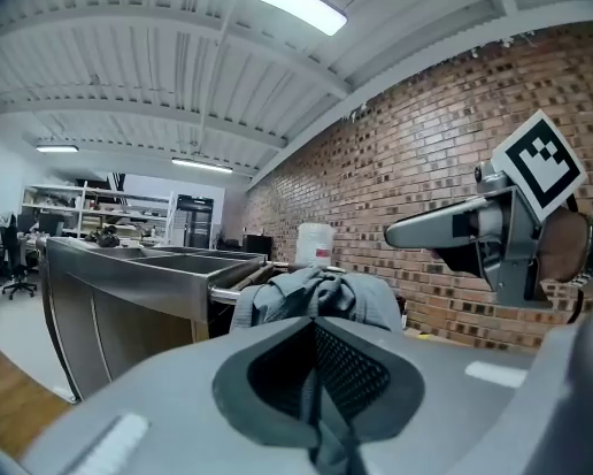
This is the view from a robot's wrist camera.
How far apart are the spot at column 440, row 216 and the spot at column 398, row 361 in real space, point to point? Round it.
The distance is about 11 centimetres.

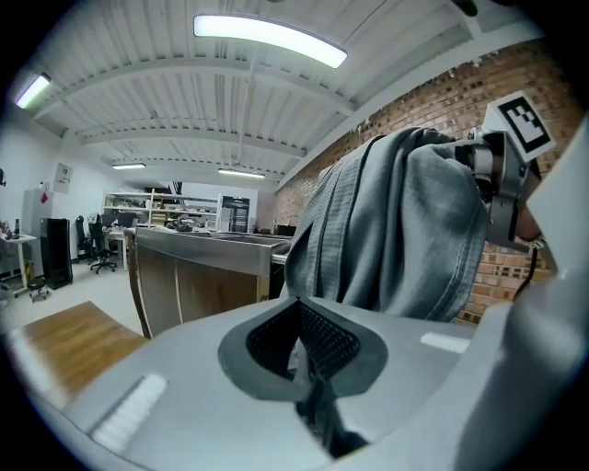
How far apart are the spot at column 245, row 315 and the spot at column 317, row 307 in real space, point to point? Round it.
The distance is about 5 centimetres.

